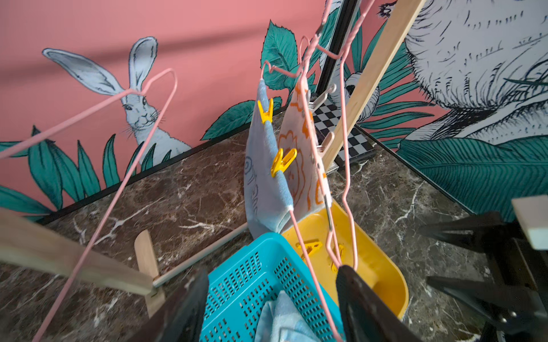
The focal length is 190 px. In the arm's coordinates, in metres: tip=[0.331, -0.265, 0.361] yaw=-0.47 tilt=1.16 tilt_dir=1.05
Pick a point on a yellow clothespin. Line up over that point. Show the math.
Yellow clothespin: at (280, 164)
Spot straight below the gripper: (250, 318)
Offset right in the image ≈ 0.026 m
Offset up in the image ≈ 0.148 m
Image right, in the arm's axes = (cos(yaw), sin(yaw)) = (cos(-0.47), sin(-0.47)) = (0.892, -0.453)
Image up, in the arm's axes = (-sin(yaw), cos(yaw)) = (0.453, 0.892)
Move = offset right × image right + offset up × image up = 0.026 × (0.892, -0.453) + 0.148 × (0.453, 0.892) = (0.090, 0.120) m
Target = tip + move = (0.331, -0.265) + (0.090, 0.120) = (0.421, -0.145) m
Length of the move = √(0.090² + 0.120²) = 0.150 m
Lined up to begin with (within 0.02 m)? 0.150 ≥ 0.02, so no
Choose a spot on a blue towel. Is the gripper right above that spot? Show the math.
Blue towel: at (267, 196)
Spot straight below the gripper: (250, 318)
Offset right in the image ≈ 0.013 m
Offset up in the image ≈ 0.138 m
Image right, in the arm's axes = (cos(yaw), sin(yaw)) = (cos(-0.47), sin(-0.47)) = (0.892, -0.453)
Image up, in the arm's axes = (-sin(yaw), cos(yaw)) = (0.453, 0.892)
Move = offset right × image right + offset up × image up = 0.013 × (0.892, -0.453) + 0.138 × (0.453, 0.892) = (0.074, 0.117) m
Target = tip + move = (0.331, -0.265) + (0.074, 0.117) = (0.405, -0.148) m
Length of the move = √(0.074² + 0.117²) = 0.138 m
Lined up (within 0.02 m)? 0.138 ≥ 0.02, so no
